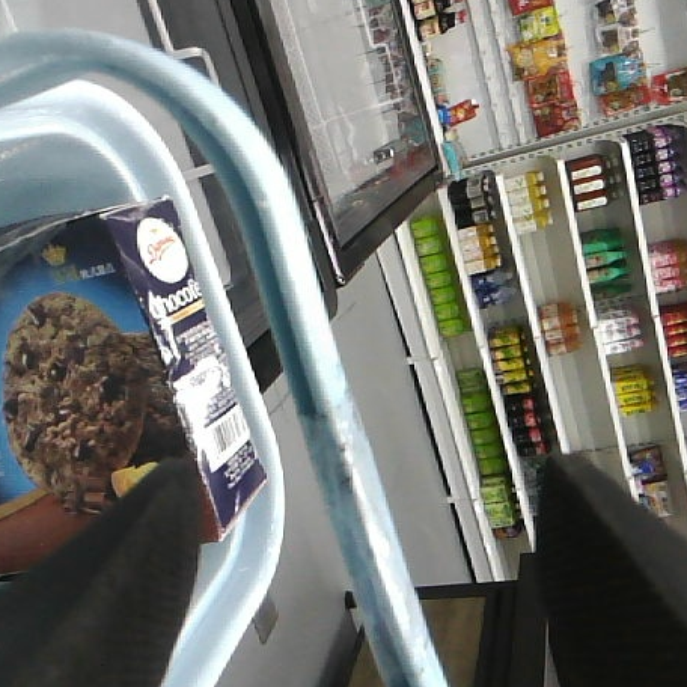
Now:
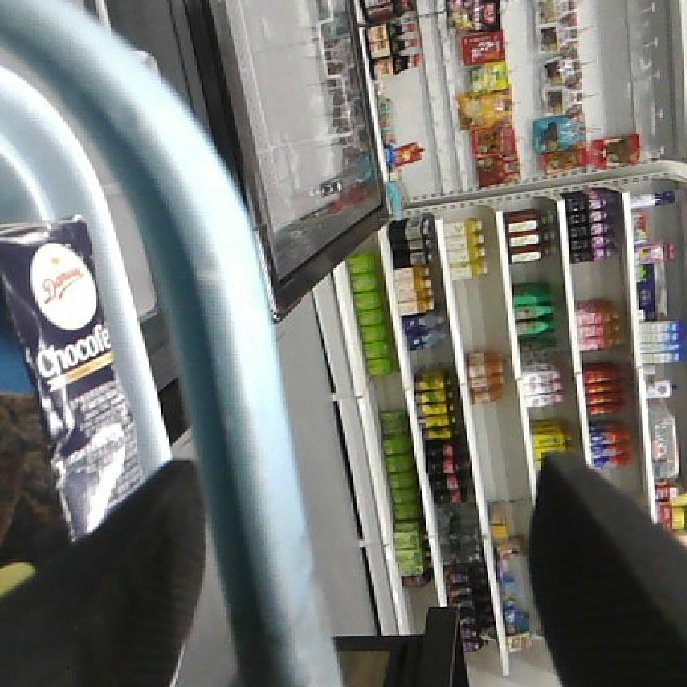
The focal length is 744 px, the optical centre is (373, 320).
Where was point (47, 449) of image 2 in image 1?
[163, 374]
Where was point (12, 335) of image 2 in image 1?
[129, 288]
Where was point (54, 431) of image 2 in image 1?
[167, 360]
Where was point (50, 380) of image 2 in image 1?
[160, 321]
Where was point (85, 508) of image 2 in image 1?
[195, 416]
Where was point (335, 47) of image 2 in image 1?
[380, 13]
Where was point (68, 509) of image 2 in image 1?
[183, 418]
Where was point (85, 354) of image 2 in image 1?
[183, 301]
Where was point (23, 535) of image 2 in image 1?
[152, 441]
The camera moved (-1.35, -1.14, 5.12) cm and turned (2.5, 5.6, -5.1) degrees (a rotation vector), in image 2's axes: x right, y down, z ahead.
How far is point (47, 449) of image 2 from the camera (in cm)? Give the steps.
Match in image 1: (163, 374)
Lens distortion: small
Without the rotation = (163, 374) rotated by (-2.5, -5.6, 5.1) degrees = (75, 386)
Shift in y = 386 - 449 = -63 px
Pixels from centre = 386 - 320 = 66 px
Depth = (focal length * move down - pixels from centre * move ahead) / shift = (744 * (-1.14) - 66 * 5.12) / (-63) = (-848.16 - 337.92) / (-63) = -1186.08 / (-63) = 18.8 cm
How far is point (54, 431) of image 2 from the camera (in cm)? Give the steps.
Match in image 1: (167, 360)
Lens distortion: small
Without the rotation = (167, 360) rotated by (-2.5, -5.6, 5.1) degrees = (81, 372)
Shift in y = 372 - 431 = -59 px
Pixels from centre = 372 - 320 = 52 px
Depth = (focal length * move down - pixels from centre * move ahead) / shift = (744 * (-1.14) - 52 * 5.12) / (-59) = (-848.16 - 266.24) / (-59) = -1114.4 / (-59) = 18.9 cm
